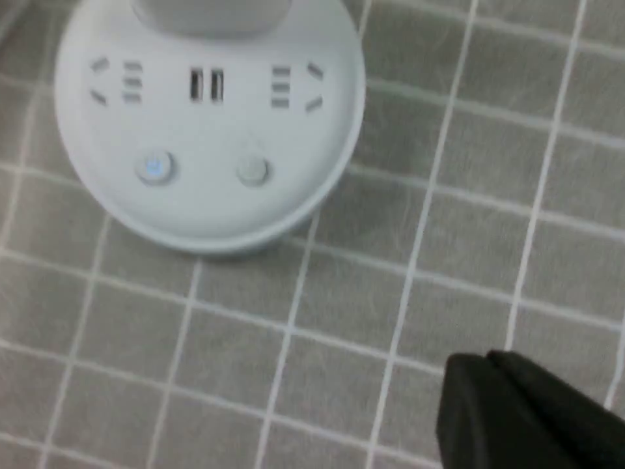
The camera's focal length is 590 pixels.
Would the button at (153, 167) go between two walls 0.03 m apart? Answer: yes
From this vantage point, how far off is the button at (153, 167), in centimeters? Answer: 24.8 cm
